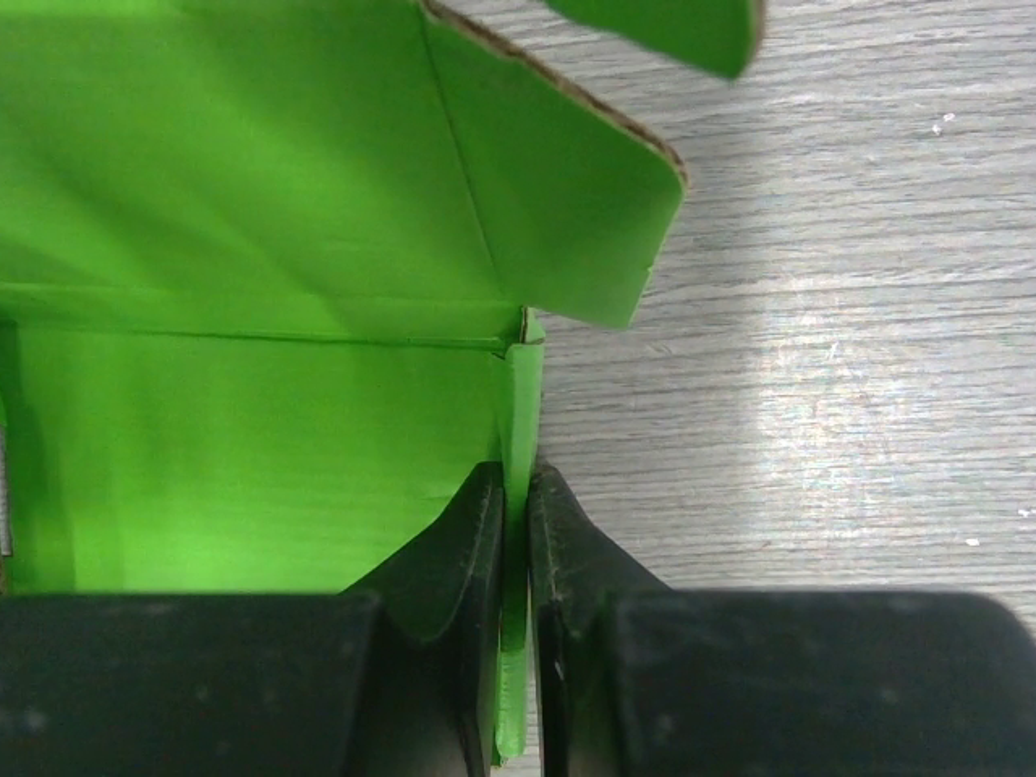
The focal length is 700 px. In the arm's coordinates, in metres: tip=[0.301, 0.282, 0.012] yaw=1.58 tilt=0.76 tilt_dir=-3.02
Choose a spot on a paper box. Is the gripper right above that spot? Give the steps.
Paper box: pixel (229, 214)
Where the gripper would land: (514, 479)
Error right in the picture ≈ -0.036 m
Error up in the picture ≈ 0.050 m
Picture right, in the arm's axes = (cos(yaw), sin(yaw)) = (cos(1.58), sin(1.58)) = (-0.009, 1.000)
Picture up, in the arm's axes = (-sin(yaw), cos(yaw)) = (-1.000, -0.009)
Move = error right · picture right + error up · picture up = -0.036 · (-0.009, 1.000) + 0.050 · (-1.000, -0.009) = (-0.050, -0.036) m
New position = tip + move = (0.301, 0.282) + (-0.050, -0.036) = (0.251, 0.246) m
Distance to move = √((-0.050)² + (-0.036)²) = 0.062 m
Lined up (within 0.02 m)? 0.062 ≥ 0.02, so no
